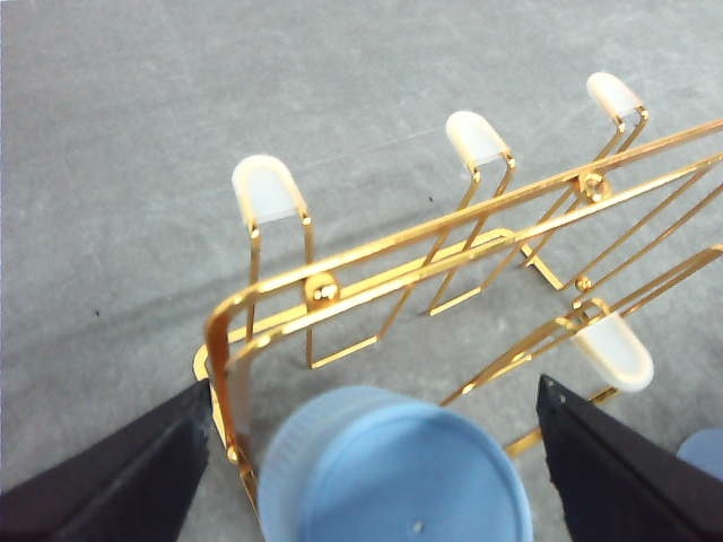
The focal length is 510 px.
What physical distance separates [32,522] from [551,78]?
499 mm

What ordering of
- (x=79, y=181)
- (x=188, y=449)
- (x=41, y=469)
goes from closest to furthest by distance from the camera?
(x=188, y=449) < (x=41, y=469) < (x=79, y=181)

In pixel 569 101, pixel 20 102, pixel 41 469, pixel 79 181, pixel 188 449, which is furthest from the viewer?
pixel 569 101

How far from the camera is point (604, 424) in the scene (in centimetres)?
10.1

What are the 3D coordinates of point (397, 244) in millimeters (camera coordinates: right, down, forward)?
(6, -8, 153)

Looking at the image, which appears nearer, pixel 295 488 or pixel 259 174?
pixel 295 488

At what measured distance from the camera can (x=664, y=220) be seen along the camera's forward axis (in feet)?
1.327

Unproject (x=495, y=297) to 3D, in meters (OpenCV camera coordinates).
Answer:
(0.078, 0.018, 0.338)

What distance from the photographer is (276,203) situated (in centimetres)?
16.2

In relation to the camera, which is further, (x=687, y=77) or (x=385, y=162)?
(x=687, y=77)

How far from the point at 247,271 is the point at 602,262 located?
0.248m

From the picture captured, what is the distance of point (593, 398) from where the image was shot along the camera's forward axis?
1.030 feet

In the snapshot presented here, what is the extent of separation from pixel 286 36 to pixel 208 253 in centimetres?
22.2

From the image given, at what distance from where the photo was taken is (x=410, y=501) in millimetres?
115

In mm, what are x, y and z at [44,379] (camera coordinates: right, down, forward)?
(-168, 56, 261)

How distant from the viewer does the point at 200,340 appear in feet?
0.940

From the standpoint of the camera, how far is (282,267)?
0.320m

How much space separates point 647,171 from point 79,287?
16.83 inches

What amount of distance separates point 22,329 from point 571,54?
0.497 metres

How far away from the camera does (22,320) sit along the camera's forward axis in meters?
0.274

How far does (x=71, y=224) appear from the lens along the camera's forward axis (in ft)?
1.010

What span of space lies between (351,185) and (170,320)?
0.151 meters

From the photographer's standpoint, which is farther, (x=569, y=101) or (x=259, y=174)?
(x=569, y=101)
